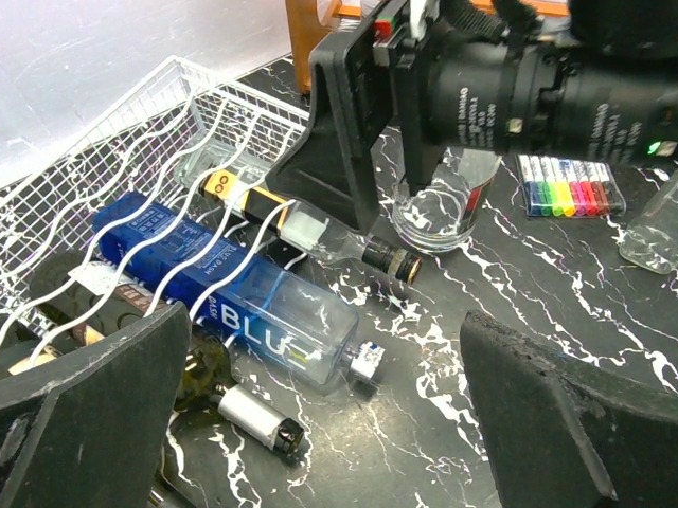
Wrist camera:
> Is the distance from the camera to the spot at pixel [285, 39] smaller than the distance from the camera to the spot at pixel [157, 401]?
(A) No
(B) Yes
A
> Is the distance from the camera to the spot at pixel [574, 441] smaller than the distance from the camera to the spot at pixel [250, 358]?
(A) Yes
(B) No
A
> Is the distance from the camera to the spot at pixel [551, 213] smaller than the distance from the camera to the spot at pixel [270, 469]?
(A) Yes
(B) No
B
> What depth does the camera see the spot at pixel [94, 404] at?
(A) 8.9 centimeters
(B) 30.6 centimeters
(C) 20.3 centimeters
(D) 13.4 centimeters
A
